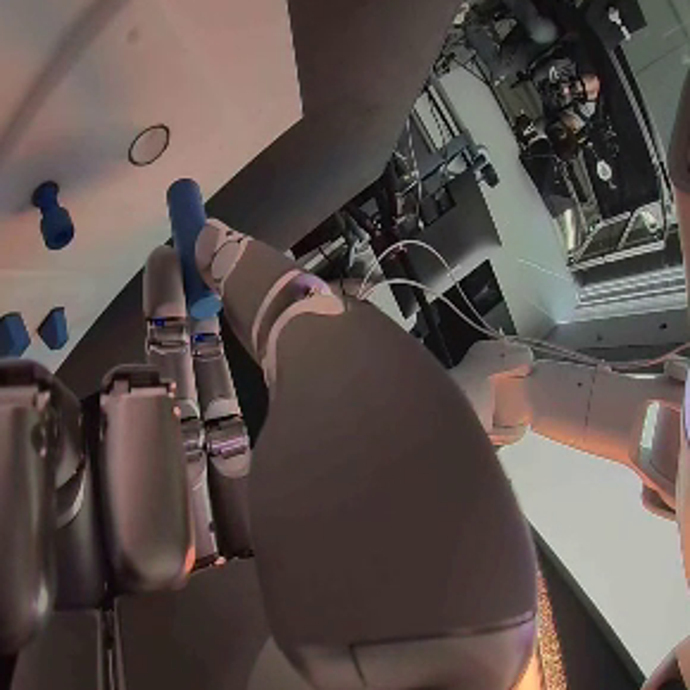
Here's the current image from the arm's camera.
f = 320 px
the spot at (148, 46) z-depth:
8.2 cm
sensor-to-spot at (89, 303) distance:
19.4 cm
camera-to-spot at (462, 212) distance:
140.9 cm
depth at the spot at (419, 162):
134.6 cm
farther from lens, the spot at (227, 98) or the spot at (562, 422):
the spot at (562, 422)
